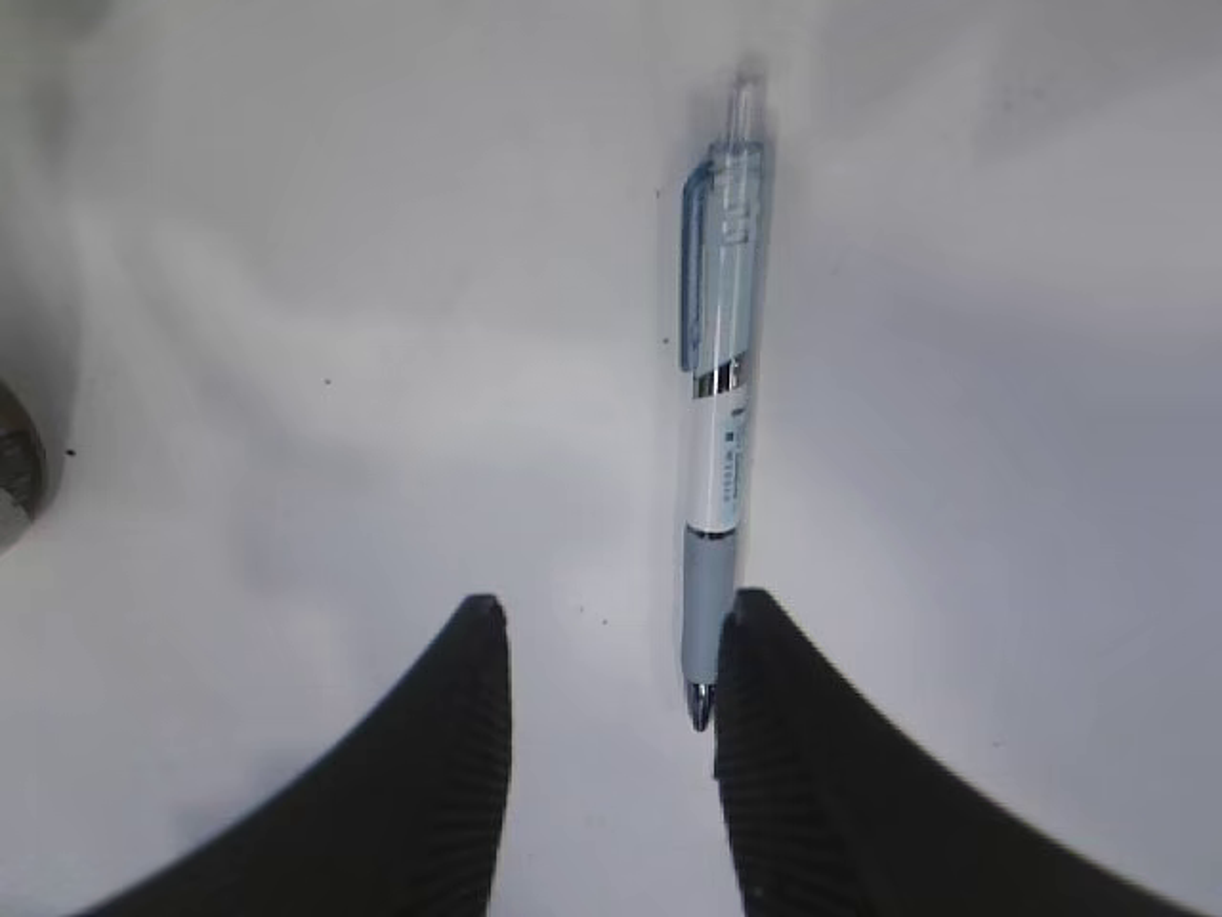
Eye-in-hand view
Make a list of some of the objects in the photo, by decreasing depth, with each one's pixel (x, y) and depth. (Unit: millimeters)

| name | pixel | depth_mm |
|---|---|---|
| dark round metal object | [23, 469] | 246 |
| light blue pen | [724, 193] | 186 |

